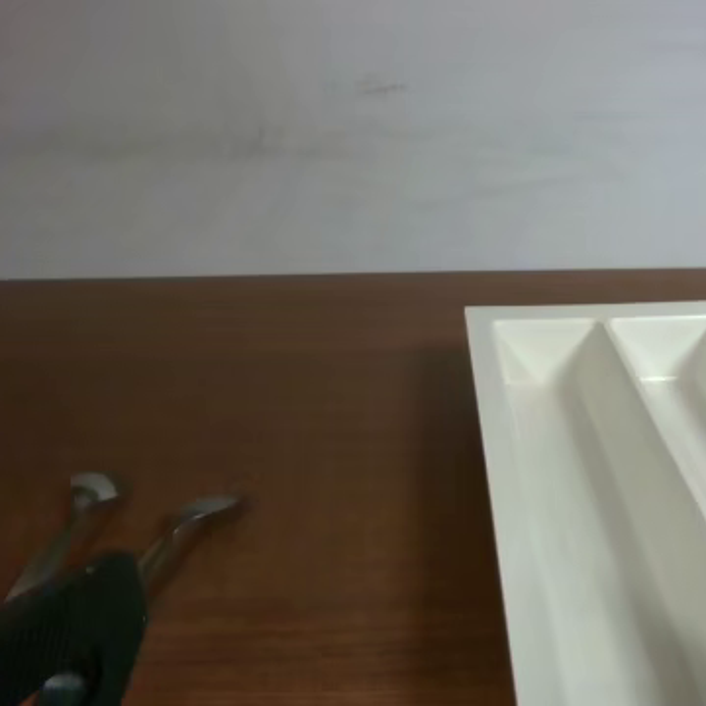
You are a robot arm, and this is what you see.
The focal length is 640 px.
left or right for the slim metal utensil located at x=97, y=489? left
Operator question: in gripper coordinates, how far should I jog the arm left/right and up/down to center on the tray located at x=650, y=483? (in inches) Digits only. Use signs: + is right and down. [4.1, 5.1]
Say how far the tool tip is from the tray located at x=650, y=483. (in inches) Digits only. 10.0
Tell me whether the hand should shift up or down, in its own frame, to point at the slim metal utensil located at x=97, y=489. down
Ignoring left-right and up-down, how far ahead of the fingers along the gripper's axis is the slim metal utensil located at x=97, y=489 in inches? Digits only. 8.4
